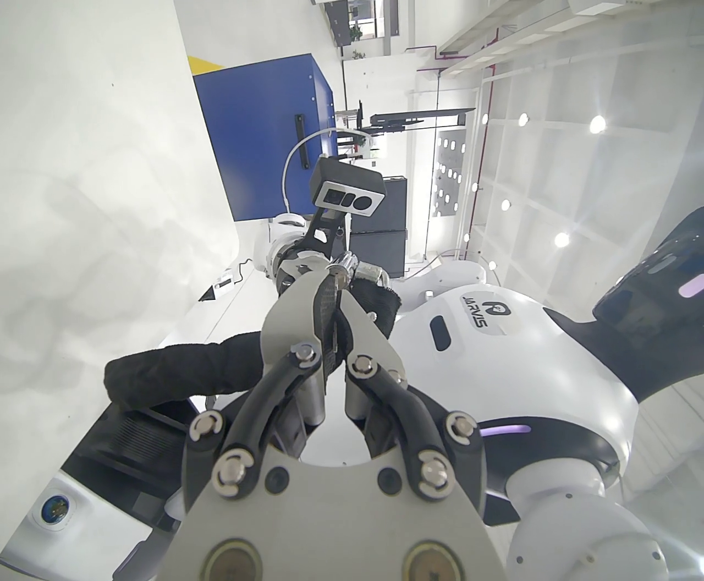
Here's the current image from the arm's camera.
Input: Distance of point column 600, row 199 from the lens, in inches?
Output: 144.5 inches.
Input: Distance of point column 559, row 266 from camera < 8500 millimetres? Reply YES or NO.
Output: YES.
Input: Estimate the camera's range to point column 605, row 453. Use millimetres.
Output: 244 millimetres.
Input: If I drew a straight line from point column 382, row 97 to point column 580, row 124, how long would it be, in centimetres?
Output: 407.7 centimetres.
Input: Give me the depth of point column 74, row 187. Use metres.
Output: 0.272 metres.
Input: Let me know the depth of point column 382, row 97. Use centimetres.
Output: 605.6 centimetres.
